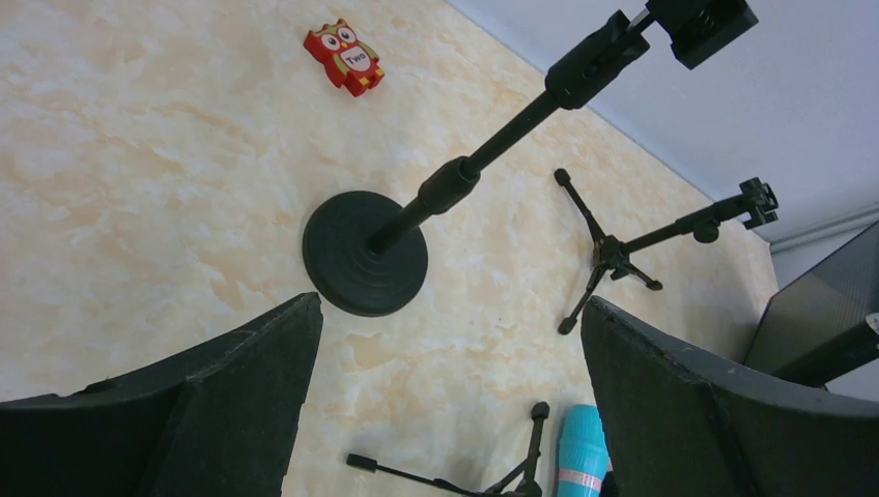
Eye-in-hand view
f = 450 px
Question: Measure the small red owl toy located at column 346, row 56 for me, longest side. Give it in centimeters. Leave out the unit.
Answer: 7.0

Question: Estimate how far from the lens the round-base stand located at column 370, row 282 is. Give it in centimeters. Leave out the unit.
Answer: 36.1

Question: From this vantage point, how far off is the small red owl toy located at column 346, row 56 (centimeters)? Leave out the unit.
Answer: 42.6

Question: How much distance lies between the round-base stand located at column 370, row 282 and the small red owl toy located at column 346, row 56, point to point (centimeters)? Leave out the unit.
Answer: 22.3

